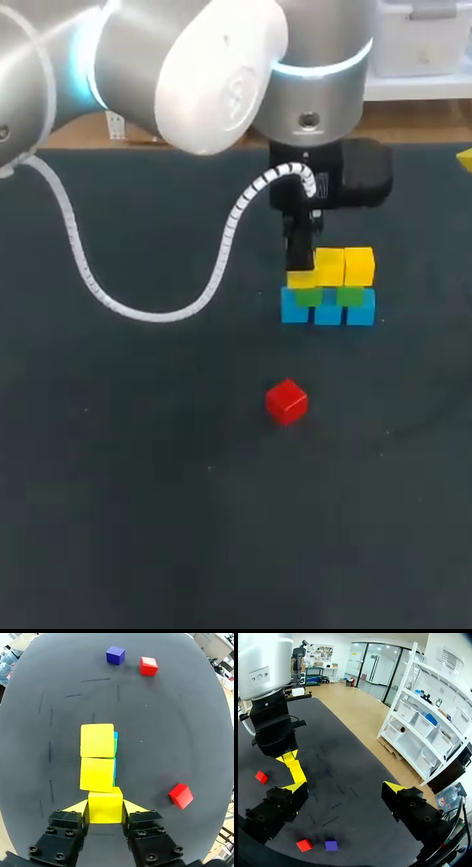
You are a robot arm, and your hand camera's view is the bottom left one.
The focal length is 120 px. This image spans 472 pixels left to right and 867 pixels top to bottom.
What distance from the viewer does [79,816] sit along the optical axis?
0.067 meters

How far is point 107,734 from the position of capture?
0.337 feet

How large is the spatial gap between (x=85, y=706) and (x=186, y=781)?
23.5 centimetres

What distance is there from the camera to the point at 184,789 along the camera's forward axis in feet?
0.524

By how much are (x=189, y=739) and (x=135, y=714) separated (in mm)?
116

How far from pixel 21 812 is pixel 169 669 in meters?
0.489

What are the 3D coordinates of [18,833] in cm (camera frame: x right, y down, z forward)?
(-26.6, 23.0, 16.8)

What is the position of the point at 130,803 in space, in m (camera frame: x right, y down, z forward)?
(0.013, 0.047, 0.096)

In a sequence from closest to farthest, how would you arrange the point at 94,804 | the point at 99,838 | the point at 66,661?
the point at 94,804 → the point at 99,838 → the point at 66,661

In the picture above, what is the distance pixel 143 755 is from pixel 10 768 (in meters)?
0.293

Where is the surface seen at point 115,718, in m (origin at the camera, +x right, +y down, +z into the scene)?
(-0.003, -0.053, 0.194)

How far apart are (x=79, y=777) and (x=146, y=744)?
0.127 m

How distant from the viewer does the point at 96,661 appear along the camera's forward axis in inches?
8.02

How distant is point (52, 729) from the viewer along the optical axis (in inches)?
7.52

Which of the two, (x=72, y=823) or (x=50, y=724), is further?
(x=50, y=724)

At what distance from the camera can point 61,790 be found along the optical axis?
184mm

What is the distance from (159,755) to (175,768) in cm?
4.2

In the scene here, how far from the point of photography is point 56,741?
0.623ft

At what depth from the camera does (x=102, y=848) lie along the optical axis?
0.579 feet

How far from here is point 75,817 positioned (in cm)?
6.5

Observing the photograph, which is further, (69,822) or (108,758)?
(108,758)

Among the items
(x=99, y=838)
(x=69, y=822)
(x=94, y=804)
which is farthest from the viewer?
(x=99, y=838)

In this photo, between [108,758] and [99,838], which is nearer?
[108,758]
